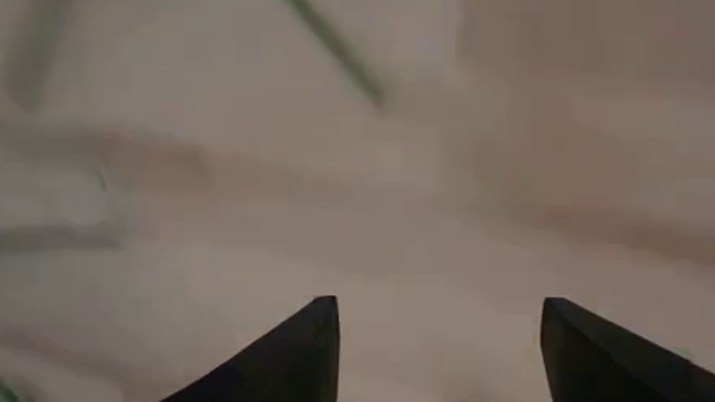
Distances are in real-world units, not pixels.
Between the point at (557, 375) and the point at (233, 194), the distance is seventeen centimetres.
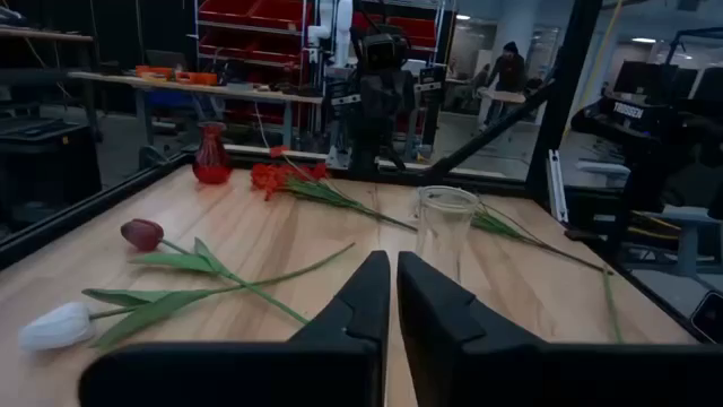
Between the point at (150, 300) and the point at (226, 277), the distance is nine centimetres.
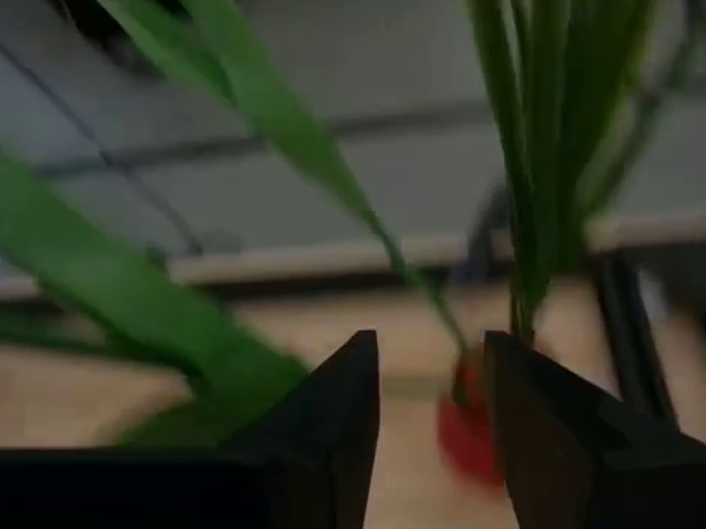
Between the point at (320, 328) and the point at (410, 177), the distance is one hundred twenty-seven centimetres.
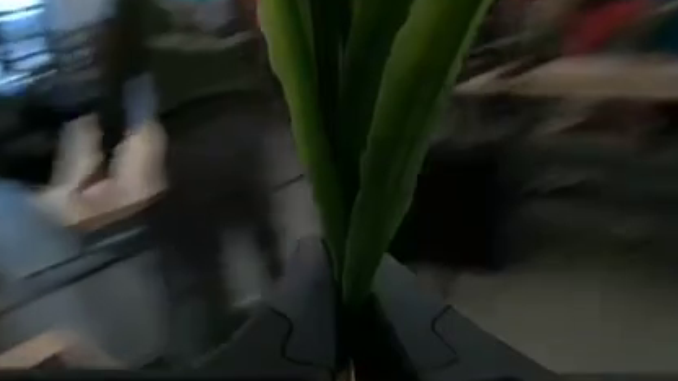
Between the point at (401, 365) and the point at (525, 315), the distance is two hundred forty-one centimetres.
